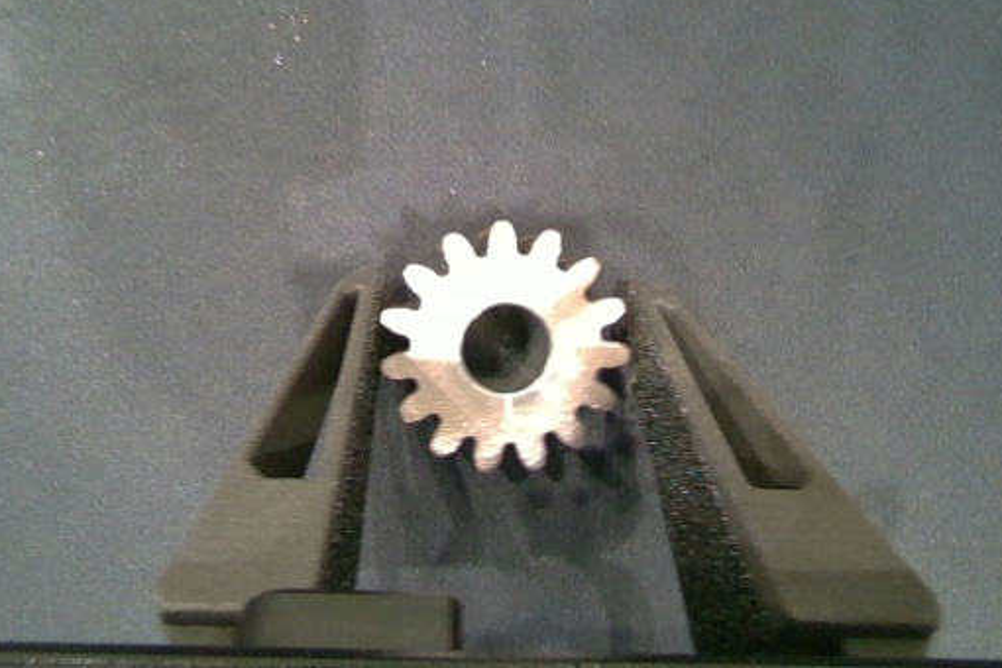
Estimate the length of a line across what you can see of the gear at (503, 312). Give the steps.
Real size ≈ 3.9 cm
Opposite edges: (500, 223), (509, 444)
Size in the image = √((509 - 500)² + (444 - 223)²) = 221 px
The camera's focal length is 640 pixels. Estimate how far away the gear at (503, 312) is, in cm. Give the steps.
Distance from the camera = focal length × real size / size in the image = 640 × 3.9 / 221 = 11.3 cm
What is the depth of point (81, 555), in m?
0.127
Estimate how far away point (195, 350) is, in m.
0.126
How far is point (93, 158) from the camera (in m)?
0.123
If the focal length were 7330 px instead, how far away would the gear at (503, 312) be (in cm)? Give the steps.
Distance from the camera = focal length × real size / size in the image = 7330 × 3.9 / 221 = 129.4 cm
